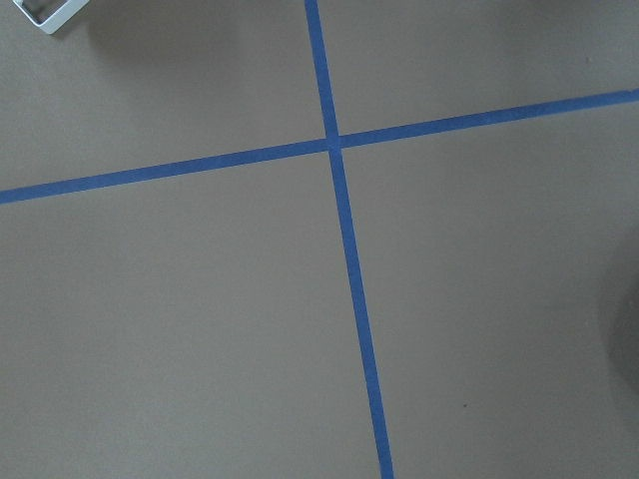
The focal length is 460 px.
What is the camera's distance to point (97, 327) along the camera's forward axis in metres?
0.357

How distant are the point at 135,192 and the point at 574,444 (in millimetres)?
390

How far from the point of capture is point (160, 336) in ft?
1.171

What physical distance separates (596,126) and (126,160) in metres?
0.362

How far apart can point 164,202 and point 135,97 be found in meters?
0.084

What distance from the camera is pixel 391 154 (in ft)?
1.168

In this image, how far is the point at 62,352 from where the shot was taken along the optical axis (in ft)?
1.171

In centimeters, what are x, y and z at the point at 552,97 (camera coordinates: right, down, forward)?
(17.8, -11.1, 35.6)

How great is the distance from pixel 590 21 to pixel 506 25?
6.5 centimetres

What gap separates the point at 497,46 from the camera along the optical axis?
0.356m

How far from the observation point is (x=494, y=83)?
35.6cm

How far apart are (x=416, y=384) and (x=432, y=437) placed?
0.043 m

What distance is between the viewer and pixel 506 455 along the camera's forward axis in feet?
1.169

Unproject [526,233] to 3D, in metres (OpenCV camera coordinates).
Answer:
(0.158, -0.007, 0.356)

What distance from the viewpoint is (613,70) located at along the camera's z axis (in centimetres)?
35.5

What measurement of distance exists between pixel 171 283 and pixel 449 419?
0.238 meters

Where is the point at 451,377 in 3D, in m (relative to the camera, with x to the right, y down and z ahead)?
(0.101, 0.104, 0.356)

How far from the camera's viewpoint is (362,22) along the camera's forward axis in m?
0.356
